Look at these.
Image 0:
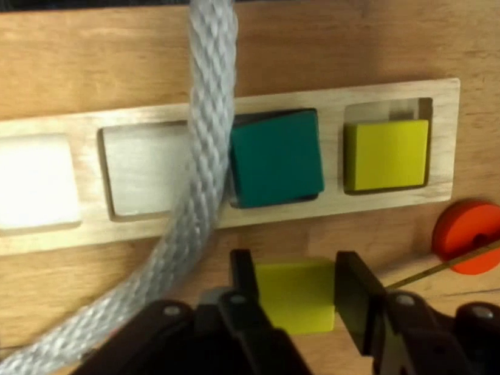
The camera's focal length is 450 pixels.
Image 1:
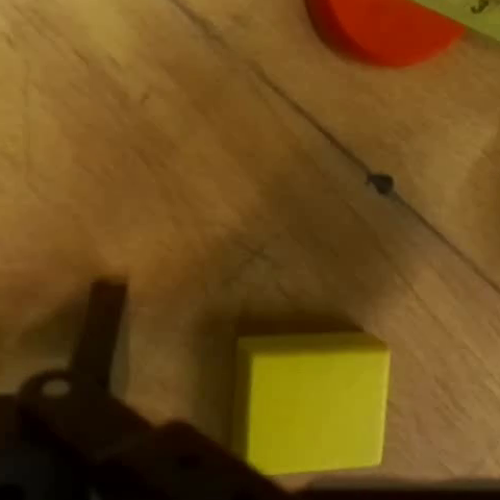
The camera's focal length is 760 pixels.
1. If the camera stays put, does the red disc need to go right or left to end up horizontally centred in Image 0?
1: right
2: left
2
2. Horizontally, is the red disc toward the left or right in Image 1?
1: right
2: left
1
